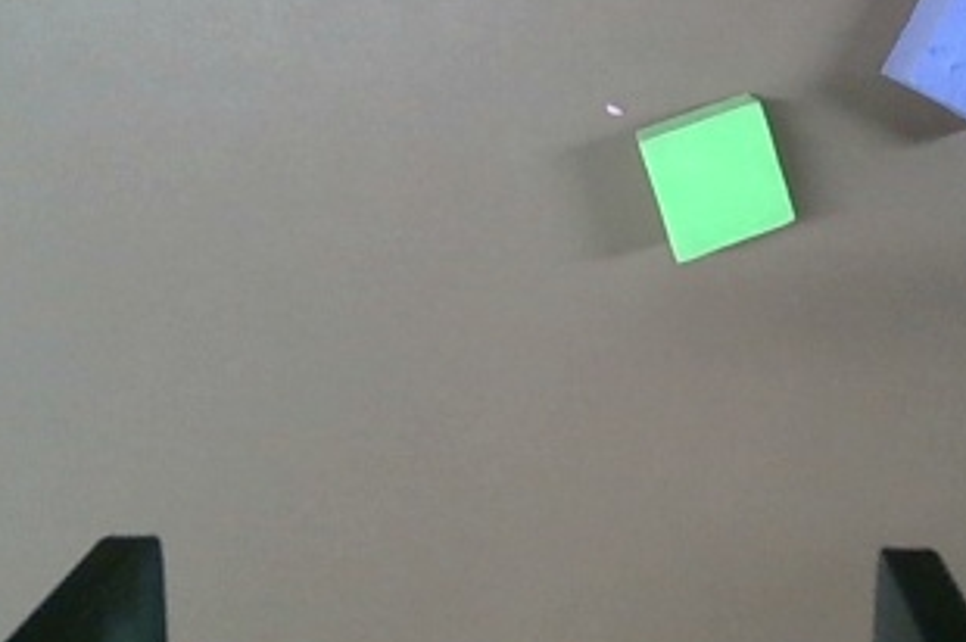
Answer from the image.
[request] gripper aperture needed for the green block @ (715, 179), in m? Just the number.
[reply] 0.061
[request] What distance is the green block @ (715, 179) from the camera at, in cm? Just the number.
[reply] 56.3
